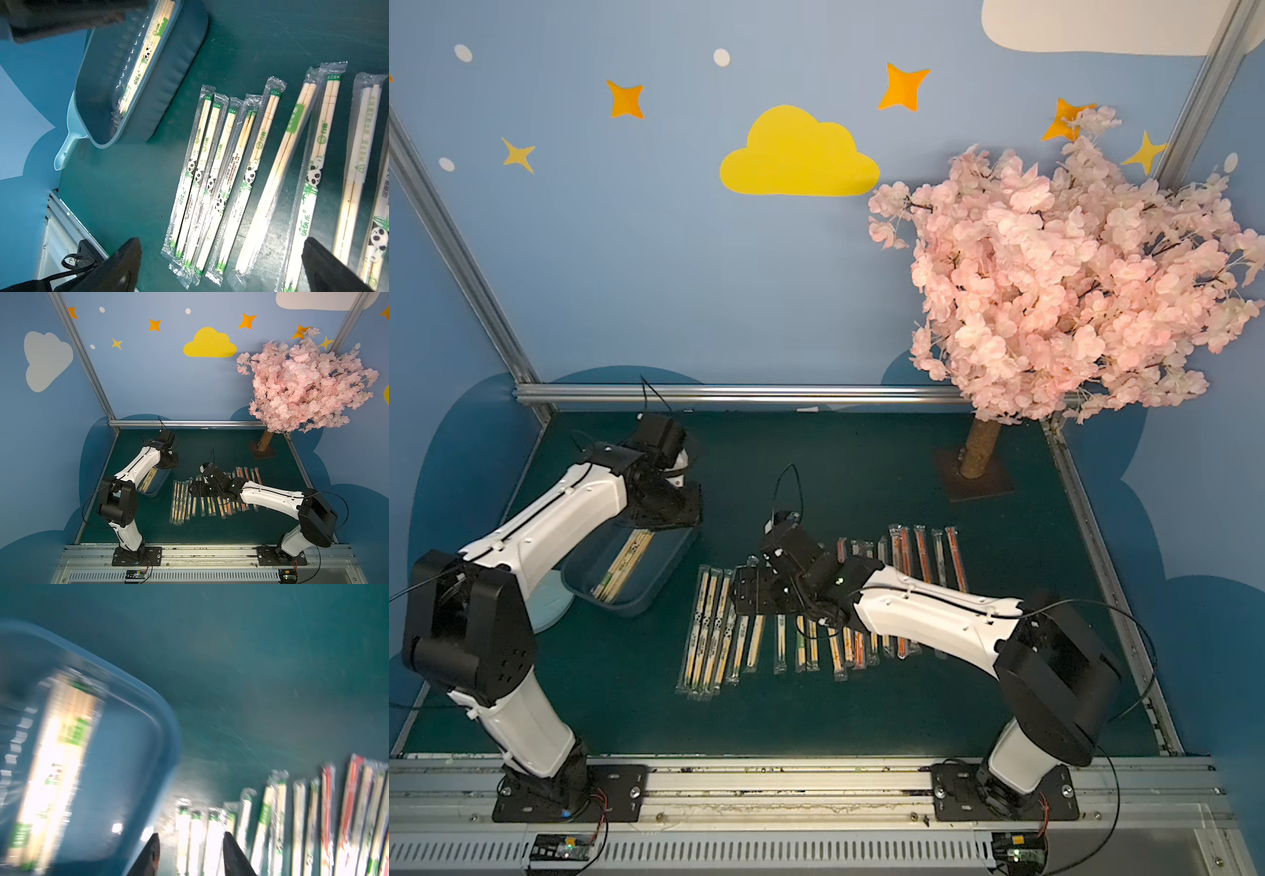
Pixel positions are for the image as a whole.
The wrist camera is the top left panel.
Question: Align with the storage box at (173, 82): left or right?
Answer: left

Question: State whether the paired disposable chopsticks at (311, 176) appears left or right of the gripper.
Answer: right

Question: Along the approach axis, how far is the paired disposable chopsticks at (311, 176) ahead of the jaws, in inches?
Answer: roughly 3 in

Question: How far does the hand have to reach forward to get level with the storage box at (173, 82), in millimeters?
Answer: roughly 202 mm

